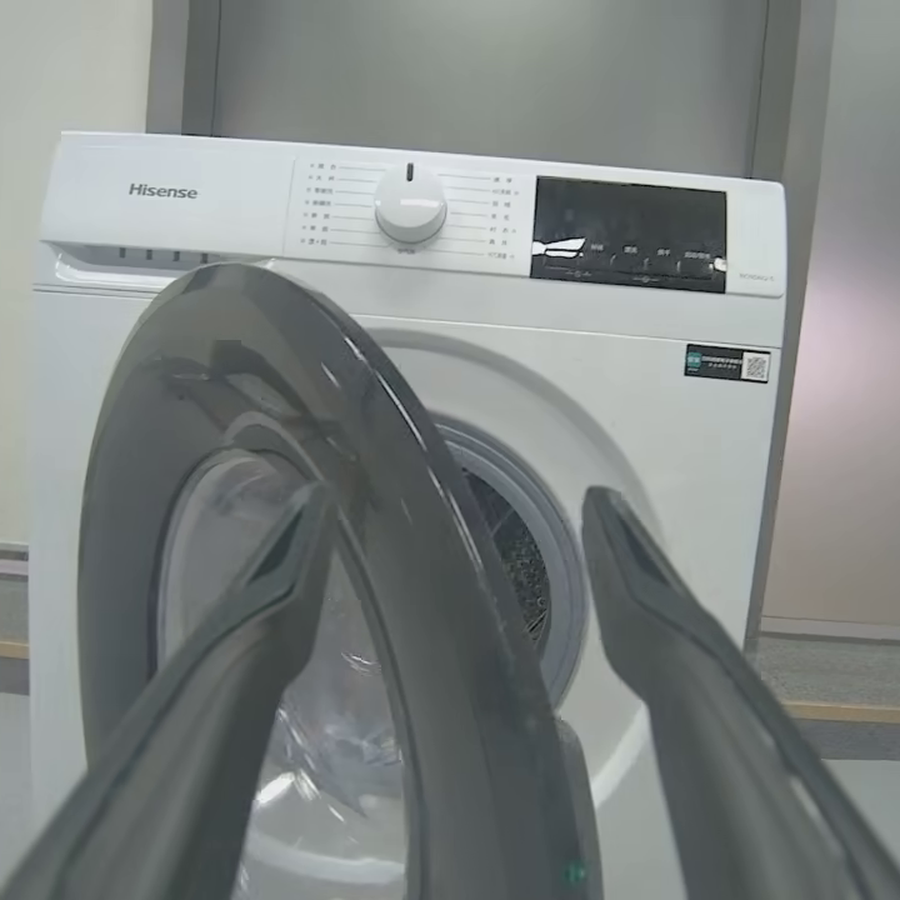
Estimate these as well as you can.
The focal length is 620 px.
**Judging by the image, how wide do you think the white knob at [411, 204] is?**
That'd be about 5.3 cm.

